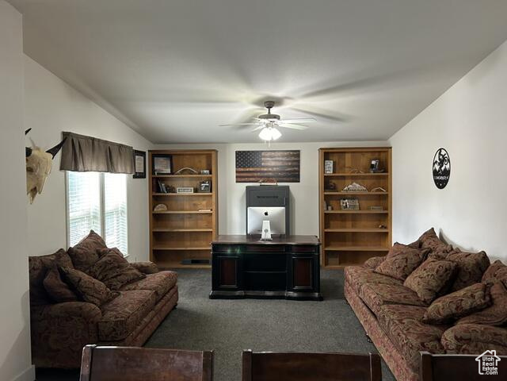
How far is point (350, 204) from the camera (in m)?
6.449
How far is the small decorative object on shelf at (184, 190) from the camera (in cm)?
652.3
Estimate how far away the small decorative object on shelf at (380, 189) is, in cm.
642.2
